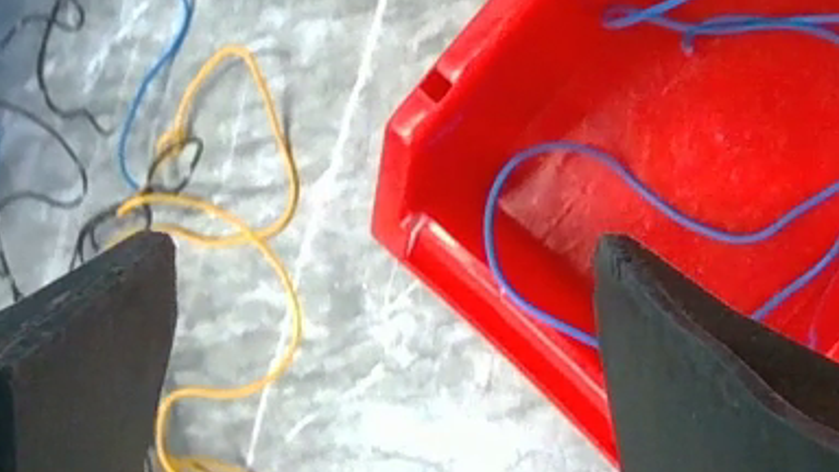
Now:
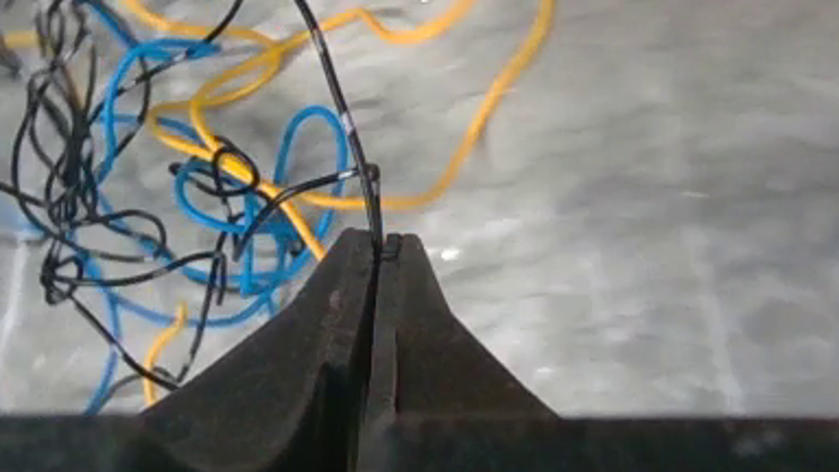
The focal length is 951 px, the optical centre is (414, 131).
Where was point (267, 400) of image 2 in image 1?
on the gripper
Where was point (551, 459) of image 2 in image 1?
on the gripper
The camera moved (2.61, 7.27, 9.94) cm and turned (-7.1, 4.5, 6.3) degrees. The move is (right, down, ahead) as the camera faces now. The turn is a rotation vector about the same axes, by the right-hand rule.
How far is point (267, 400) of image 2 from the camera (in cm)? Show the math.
Match in image 1: it moves with the camera, so can't triangulate
Estimated depth ≈ 8.1 cm
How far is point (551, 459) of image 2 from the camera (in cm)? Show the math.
Match in image 1: it moves with the camera, so can't triangulate
Estimated depth ≈ 3.2 cm
